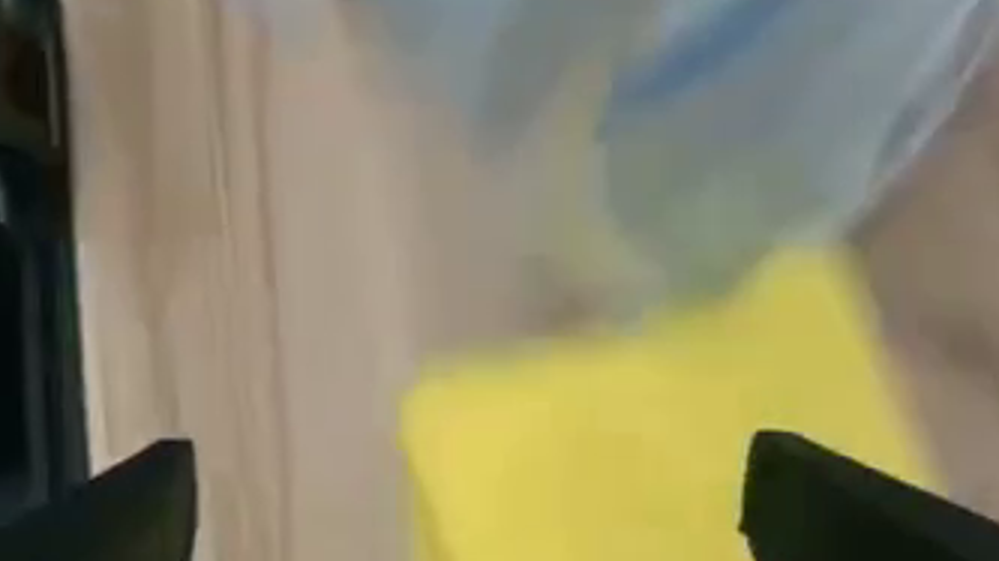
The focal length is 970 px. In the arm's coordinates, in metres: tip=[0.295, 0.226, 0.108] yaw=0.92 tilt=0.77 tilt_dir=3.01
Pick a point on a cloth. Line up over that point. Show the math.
Cloth: at (643, 544)
Where the gripper would land: (651, 527)
Gap right in the image ~ -0.003 m
Gap up in the image ~ -0.003 m
Image right, in the arm's axes = (cos(yaw), sin(yaw)) = (cos(0.92), sin(0.92)) = (0.606, 0.796)
Image up, in the arm's axes = (-sin(yaw), cos(yaw)) = (-0.796, 0.606)
Move = gap right * image right + gap up * image up = -0.003 * (0.606, 0.796) + (-0.003) * (-0.796, 0.606) = (0.001, -0.004) m
Target = tip + move = (0.295, 0.226) + (0.001, -0.004) = (0.296, 0.222) m
Distance to move = sqrt(0.001**2 + (-0.004)**2) = 0.004 m
Lined up to begin with (within 0.02 m)? 0.004 < 0.02, so yes
